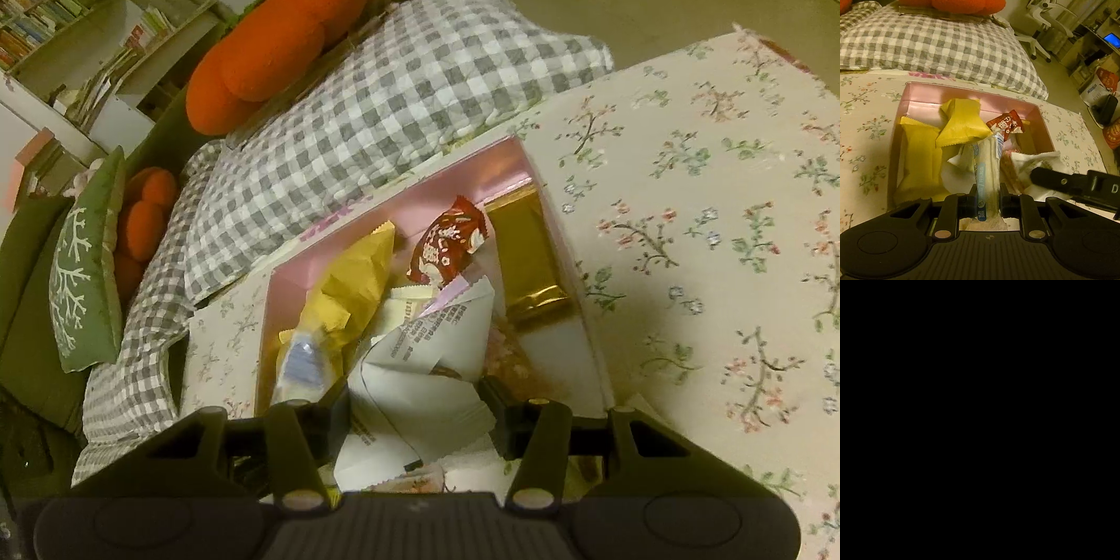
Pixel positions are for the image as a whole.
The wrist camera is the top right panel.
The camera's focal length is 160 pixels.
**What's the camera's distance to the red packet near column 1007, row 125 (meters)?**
Around 0.270 meters.

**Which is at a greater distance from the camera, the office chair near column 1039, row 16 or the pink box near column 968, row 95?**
The office chair is farther.

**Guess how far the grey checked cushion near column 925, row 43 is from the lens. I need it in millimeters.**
286 millimeters, roughly.

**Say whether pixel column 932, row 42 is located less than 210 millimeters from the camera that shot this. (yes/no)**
No.

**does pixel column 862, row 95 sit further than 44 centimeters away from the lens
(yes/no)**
No.

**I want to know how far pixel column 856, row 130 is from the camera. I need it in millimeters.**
Maybe 200 millimeters.

